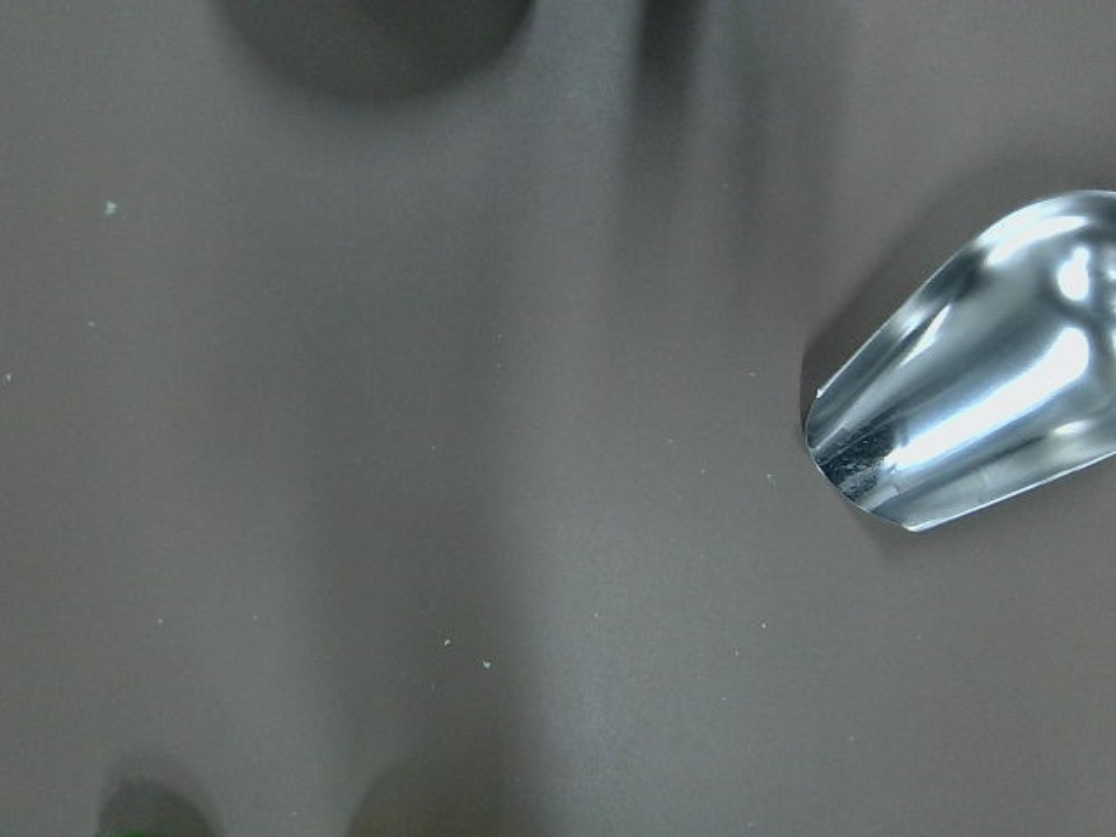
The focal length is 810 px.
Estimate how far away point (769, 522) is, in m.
0.33
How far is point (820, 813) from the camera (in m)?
0.34
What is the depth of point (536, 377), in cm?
33.1
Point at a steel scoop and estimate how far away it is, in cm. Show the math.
Pixel: (979, 396)
Endpoints: (940, 269), (1029, 487)
Size in pixels = sqrt((1029 - 940)**2 + (487 - 269)**2) = 235 px
Actual size ~ 9.3 cm
Distance from the camera = focal length * actual size / size in pixels = 810 * 9.3 / 235 = 32.1 cm
